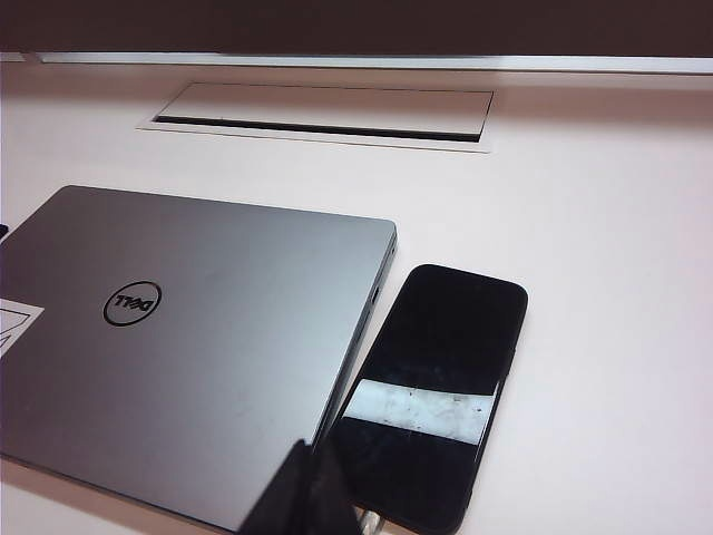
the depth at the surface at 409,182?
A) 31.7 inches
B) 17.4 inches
B
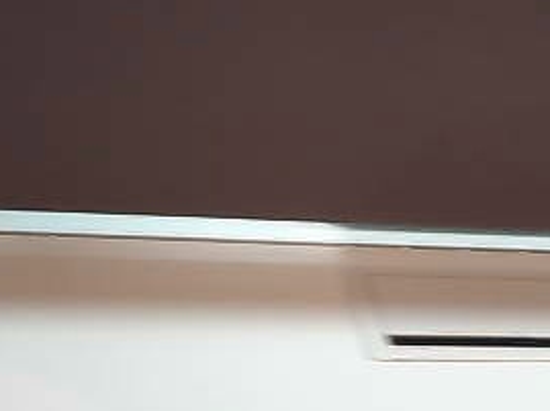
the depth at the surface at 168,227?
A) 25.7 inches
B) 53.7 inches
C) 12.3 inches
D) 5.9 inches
A
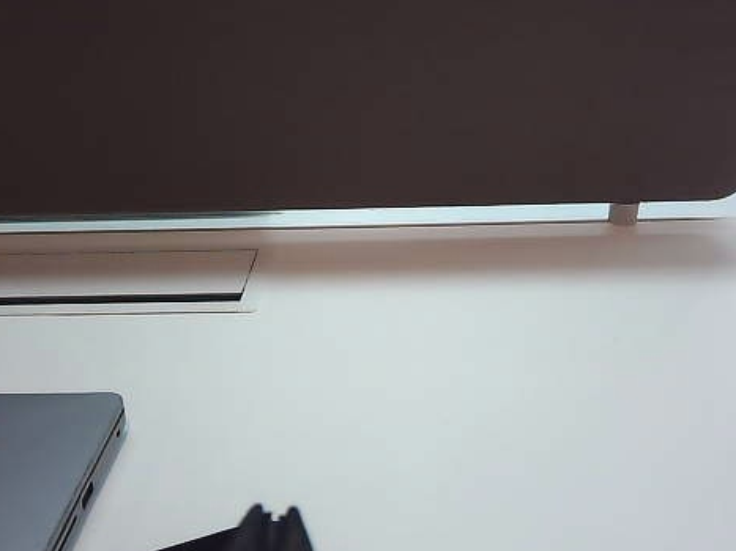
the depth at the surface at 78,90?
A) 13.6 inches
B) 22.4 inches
B
